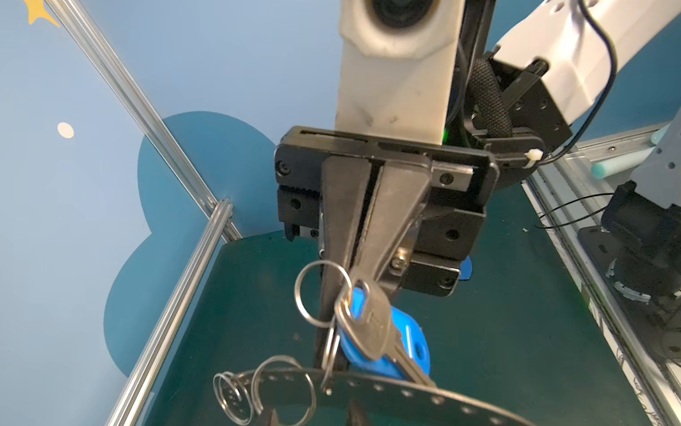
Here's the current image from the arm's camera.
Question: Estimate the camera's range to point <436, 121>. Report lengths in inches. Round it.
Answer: Its depth is about 5 inches.

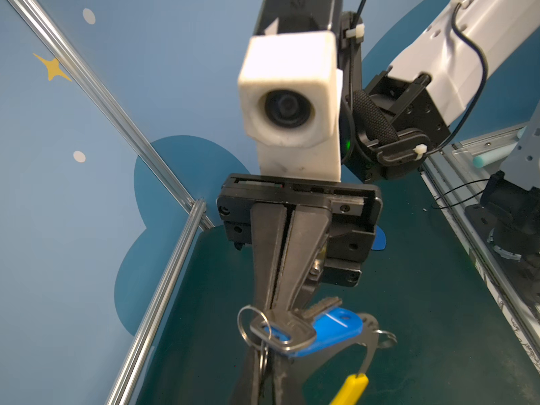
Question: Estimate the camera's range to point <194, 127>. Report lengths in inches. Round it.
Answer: Its depth is about 25 inches.

